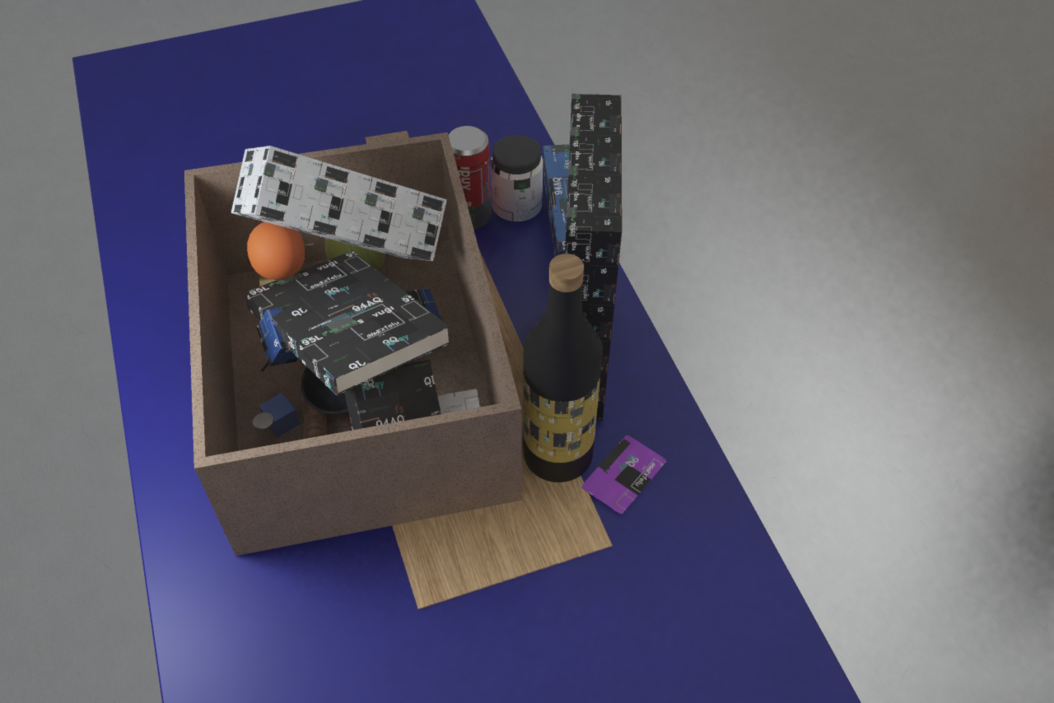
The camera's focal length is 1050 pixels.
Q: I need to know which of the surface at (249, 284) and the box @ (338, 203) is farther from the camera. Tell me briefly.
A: It would be the surface at (249, 284).
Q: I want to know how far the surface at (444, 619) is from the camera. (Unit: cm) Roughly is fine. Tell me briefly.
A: That's 104 centimeters.
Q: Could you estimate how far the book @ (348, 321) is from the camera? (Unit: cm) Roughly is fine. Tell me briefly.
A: It's 108 centimeters away.
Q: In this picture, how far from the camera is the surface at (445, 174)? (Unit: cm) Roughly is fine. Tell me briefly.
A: The camera is 123 centimeters from the surface at (445, 174).
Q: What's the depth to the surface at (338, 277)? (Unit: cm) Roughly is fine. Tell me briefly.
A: Somewhere near 115 centimeters.
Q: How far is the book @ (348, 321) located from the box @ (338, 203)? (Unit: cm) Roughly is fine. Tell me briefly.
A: Just about 12 centimeters.
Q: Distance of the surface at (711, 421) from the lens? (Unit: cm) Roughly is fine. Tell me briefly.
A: 229 centimeters.
